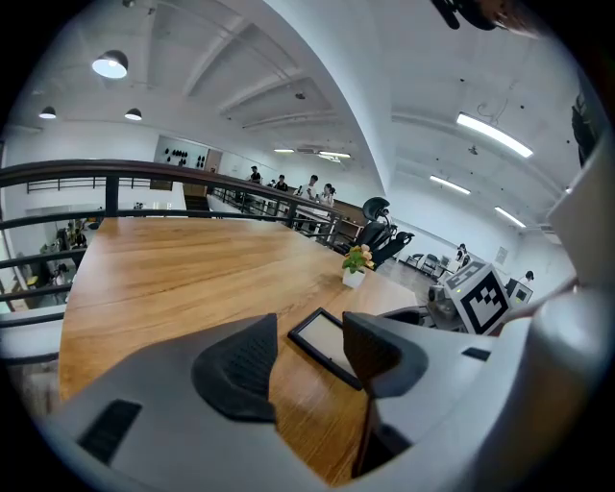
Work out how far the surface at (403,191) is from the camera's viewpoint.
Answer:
Its depth is about 4.37 m.
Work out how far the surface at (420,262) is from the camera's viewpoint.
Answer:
Its depth is about 4.36 m.
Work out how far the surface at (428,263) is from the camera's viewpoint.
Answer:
Its depth is about 4.21 m.
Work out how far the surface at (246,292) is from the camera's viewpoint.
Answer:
Its depth is about 0.30 m.
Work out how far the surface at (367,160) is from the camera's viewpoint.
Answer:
Its depth is about 2.49 m.
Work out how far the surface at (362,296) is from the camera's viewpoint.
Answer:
Its depth is about 0.45 m.
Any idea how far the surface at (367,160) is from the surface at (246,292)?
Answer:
Close to 3.09 m.
